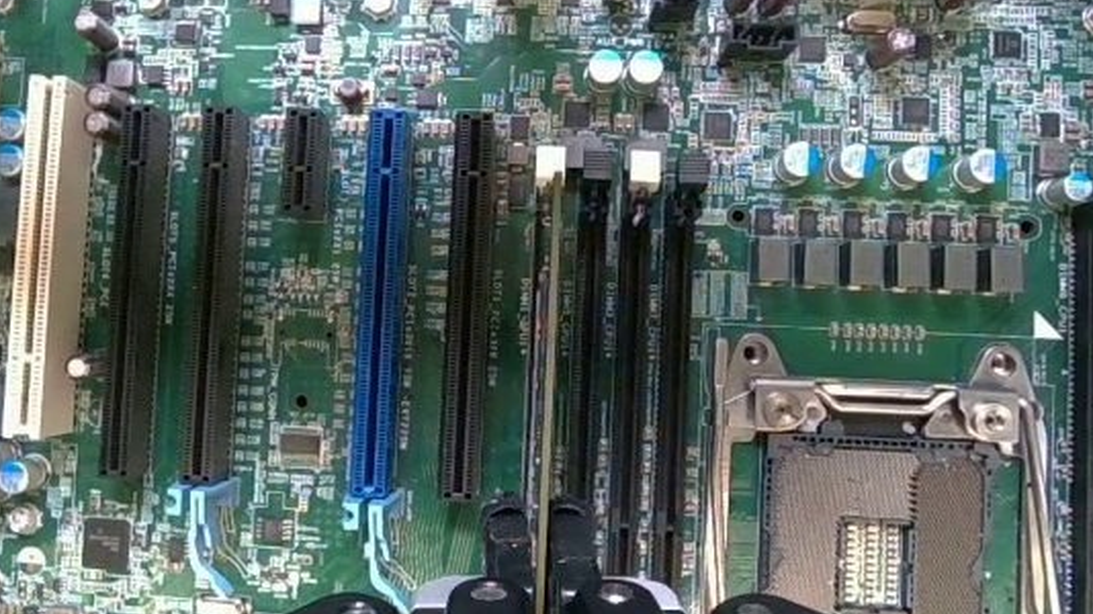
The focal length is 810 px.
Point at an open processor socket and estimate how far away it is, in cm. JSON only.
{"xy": [868, 520], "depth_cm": 18.2}
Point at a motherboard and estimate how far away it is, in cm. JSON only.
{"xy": [285, 418], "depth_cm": 19.6}
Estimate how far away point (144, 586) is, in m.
0.196
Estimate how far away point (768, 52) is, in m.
0.187
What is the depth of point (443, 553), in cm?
19.1
